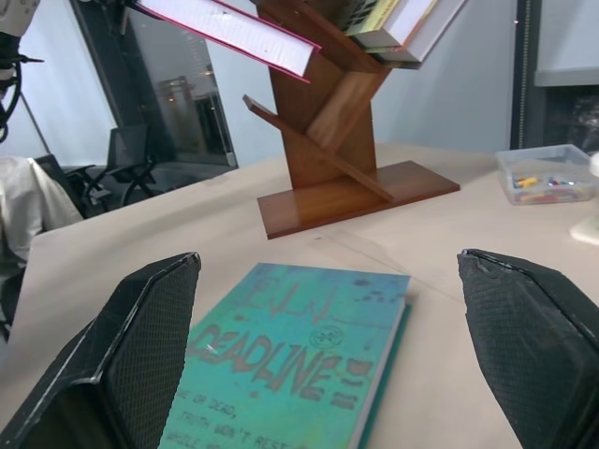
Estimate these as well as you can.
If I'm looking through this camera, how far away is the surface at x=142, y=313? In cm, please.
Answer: 6.8 cm
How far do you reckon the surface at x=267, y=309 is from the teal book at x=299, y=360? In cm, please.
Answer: 7.2 cm
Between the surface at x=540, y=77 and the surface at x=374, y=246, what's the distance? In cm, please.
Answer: 60.5 cm
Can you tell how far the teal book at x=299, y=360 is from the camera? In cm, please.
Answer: 25.5 cm
